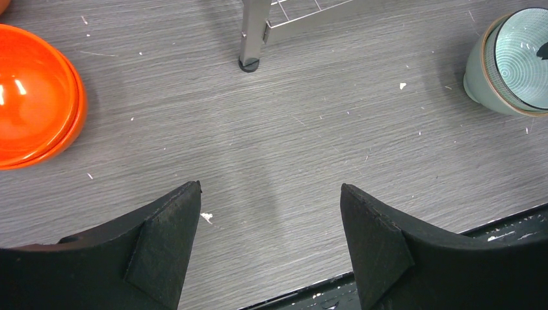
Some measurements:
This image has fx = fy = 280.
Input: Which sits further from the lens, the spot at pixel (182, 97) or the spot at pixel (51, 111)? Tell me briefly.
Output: The spot at pixel (182, 97) is the farther one.
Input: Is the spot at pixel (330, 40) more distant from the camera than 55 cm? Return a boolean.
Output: False
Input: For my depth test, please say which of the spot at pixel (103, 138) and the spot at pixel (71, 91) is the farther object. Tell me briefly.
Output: The spot at pixel (103, 138) is the more distant one.
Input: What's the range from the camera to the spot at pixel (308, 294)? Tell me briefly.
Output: Looks like 29.4 cm.
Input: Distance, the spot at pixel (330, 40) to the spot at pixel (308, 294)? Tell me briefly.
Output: Estimated: 29.0 cm.
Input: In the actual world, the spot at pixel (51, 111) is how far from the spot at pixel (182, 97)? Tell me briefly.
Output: approx 11.5 cm
